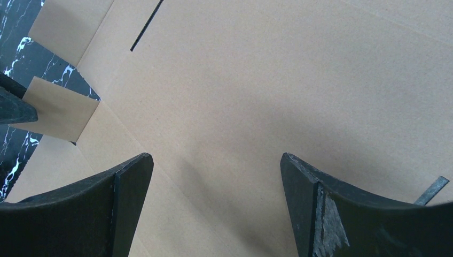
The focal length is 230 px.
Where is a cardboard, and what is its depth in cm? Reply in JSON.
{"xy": [65, 108], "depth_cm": 23.3}
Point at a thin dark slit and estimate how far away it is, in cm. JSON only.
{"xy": [147, 24], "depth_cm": 23.1}
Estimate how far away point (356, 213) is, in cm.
6.5
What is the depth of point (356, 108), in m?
0.140
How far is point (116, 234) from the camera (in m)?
0.101
